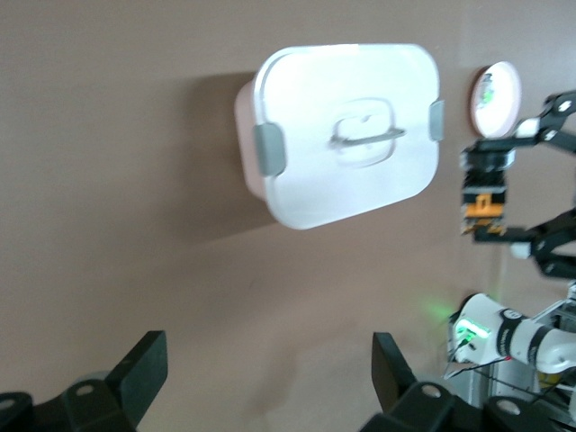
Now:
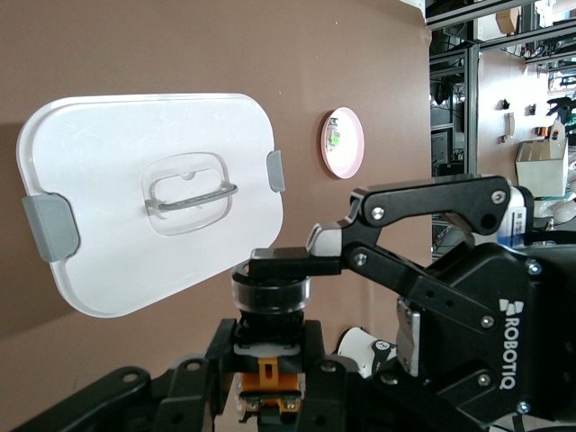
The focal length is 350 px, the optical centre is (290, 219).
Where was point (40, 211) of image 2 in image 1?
[264, 136]
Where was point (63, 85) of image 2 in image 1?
[265, 41]
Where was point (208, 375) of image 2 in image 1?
on the gripper
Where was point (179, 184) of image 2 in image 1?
[356, 125]
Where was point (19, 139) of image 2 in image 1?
[255, 79]
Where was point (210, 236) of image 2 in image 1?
[375, 173]
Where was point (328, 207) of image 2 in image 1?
hidden
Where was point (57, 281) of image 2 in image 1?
[267, 192]
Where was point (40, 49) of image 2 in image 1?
[253, 12]
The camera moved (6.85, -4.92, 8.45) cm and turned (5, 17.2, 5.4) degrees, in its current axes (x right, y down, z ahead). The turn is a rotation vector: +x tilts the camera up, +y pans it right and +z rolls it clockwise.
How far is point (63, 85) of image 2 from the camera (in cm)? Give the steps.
Match in image 1: (265, 41)
Lens distortion: small
With the camera's turn undone = (265, 41) rotated by (-5, -17.2, -5.4) degrees = (141, 75)
Parallax in x = 141 - 63 = 78 px
Pixels from centre = 141 - 290 = -149 px
Depth = (focal length × move right - pixels from centre × move ahead) / parallax = (350 × 6.85 - (-149) × 8.45) / 78 = (2397.5 - (-1259.05)) / 78 = 3656.55 / 78 = 46.9 cm
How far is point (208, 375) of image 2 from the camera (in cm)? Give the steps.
Match in image 1: it moves with the camera, so can't triangulate
Depth by eye ≈ 11.3 cm
